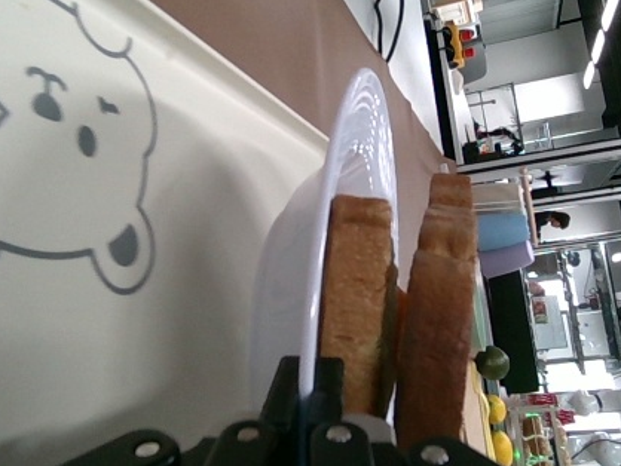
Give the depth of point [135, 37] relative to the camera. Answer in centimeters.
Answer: 23.1 centimetres.
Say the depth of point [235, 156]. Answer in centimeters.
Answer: 30.2 centimetres.
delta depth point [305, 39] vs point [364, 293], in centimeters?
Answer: 29.0 centimetres.
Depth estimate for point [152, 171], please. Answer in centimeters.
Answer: 23.1 centimetres.
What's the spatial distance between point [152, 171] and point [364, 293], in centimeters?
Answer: 11.3 centimetres.
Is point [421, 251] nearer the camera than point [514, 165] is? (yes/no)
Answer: Yes.
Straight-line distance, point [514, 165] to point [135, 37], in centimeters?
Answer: 110.6 centimetres.
